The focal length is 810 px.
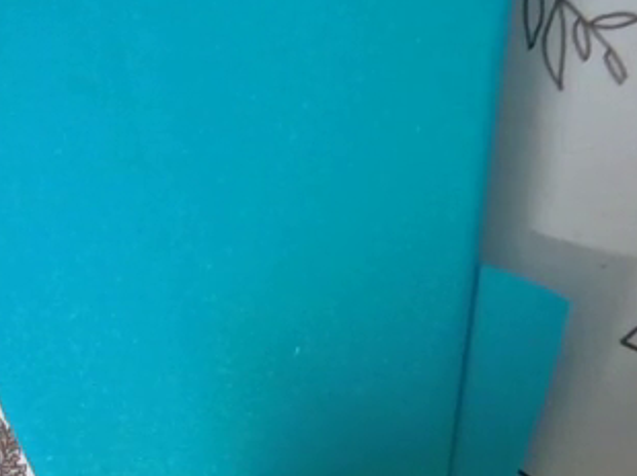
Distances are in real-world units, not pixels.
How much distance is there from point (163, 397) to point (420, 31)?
5.1cm

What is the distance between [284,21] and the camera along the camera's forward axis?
0.084 m

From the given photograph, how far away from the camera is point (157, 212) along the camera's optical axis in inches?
3.73

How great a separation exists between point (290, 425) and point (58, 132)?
0.047m

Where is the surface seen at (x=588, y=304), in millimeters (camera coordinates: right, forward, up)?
(23, 72, -6)

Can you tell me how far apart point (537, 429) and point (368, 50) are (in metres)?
0.039

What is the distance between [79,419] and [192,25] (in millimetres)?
53

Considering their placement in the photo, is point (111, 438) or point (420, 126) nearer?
point (420, 126)

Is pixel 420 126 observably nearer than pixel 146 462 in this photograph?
Yes

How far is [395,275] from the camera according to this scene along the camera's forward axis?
81 millimetres

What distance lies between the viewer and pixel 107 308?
0.329 ft

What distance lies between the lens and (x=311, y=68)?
0.272ft

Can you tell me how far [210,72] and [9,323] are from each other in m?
0.048

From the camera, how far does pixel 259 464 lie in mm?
90

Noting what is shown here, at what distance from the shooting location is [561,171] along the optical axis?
0.072 meters

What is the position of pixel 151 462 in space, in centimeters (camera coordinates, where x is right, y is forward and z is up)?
(-2.1, 9.9, -2.8)

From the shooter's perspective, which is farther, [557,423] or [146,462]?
[146,462]

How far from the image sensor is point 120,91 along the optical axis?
0.096 metres

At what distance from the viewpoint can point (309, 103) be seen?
3.28 inches

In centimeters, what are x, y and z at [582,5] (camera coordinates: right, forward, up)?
(2.2, 7.0, 1.9)

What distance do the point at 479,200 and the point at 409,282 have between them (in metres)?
0.010
